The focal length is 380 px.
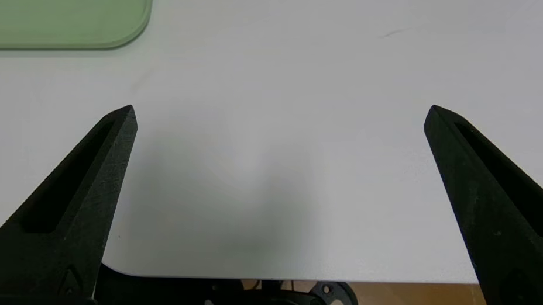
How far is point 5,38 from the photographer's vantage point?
0.291 meters

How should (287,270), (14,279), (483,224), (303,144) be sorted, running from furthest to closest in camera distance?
(303,144) → (287,270) → (483,224) → (14,279)

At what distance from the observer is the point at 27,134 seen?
0.267 meters

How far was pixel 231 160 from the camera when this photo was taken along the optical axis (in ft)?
0.873

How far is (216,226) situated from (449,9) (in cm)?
25.6

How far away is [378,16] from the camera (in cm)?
31.0

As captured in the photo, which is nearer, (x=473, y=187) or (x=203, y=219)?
(x=473, y=187)

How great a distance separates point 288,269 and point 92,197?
18.1 centimetres

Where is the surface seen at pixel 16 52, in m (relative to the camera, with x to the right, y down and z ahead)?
(-0.206, -0.081, 0.288)

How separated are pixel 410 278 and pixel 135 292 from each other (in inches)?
6.80

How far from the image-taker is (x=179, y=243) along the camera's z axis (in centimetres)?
24.7

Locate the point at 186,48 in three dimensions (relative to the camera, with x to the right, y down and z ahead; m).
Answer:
(-0.068, -0.083, 0.295)

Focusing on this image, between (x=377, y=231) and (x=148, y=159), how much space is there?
163 millimetres

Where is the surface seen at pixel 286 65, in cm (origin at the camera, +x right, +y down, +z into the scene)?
(1.1, -6.7, 29.2)

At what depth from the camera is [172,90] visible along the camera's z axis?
11.12 inches

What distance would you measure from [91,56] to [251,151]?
0.495 ft

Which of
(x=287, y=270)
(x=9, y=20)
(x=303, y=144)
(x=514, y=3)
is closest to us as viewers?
(x=287, y=270)

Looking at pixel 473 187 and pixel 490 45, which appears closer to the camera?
pixel 473 187

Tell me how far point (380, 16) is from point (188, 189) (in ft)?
0.676

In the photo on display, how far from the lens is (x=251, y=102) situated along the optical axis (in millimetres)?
281

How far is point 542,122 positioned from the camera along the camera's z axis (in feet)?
0.932

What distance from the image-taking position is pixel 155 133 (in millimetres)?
271

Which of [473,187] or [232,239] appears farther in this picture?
[232,239]
